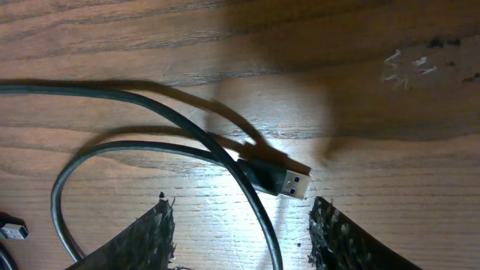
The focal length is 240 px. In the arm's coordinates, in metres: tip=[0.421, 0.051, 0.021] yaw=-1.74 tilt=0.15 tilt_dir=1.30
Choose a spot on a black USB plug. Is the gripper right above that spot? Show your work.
Black USB plug: at (274, 180)
Where the gripper would land: (243, 193)
Offset right in the image ~ 0.013 m
Offset up in the image ~ 0.005 m
Image right, in the arm's axes = (cos(yaw), sin(yaw)) = (cos(-1.74), sin(-1.74)) = (-0.168, -0.986)
Image up, in the arm's axes = (-sin(yaw), cos(yaw)) = (0.986, -0.168)
Move = offset right * image right + offset up * image up = 0.013 * (-0.168, -0.986) + 0.005 * (0.986, -0.168) = (0.003, -0.014) m
New position = tip + move = (0.421, 0.051) + (0.003, -0.014) = (0.424, 0.037) m
Distance to move = sqrt(0.003**2 + (-0.014)**2) = 0.014 m
Lined up (within 0.02 m)? 0.014 < 0.02, so yes
